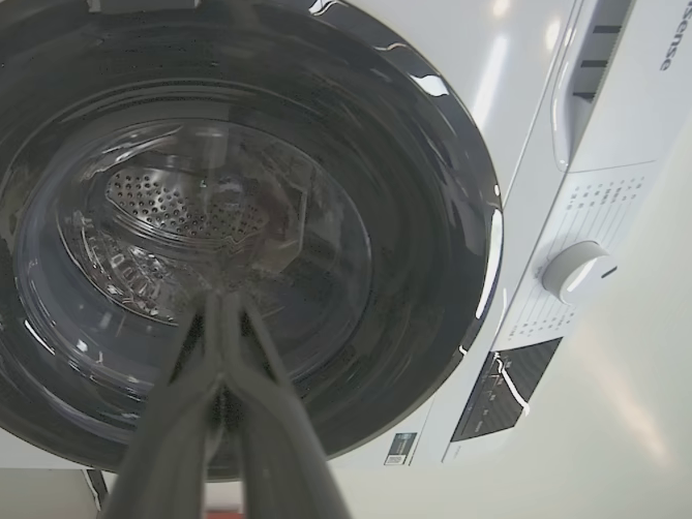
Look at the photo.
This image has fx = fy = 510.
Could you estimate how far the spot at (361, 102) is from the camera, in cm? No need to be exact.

32 cm

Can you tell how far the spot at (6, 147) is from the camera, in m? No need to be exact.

0.30 m

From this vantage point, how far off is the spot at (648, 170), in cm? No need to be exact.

44 cm

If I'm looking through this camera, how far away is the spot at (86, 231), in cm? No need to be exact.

39 cm

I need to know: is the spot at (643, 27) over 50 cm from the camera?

no

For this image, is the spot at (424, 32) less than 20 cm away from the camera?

no

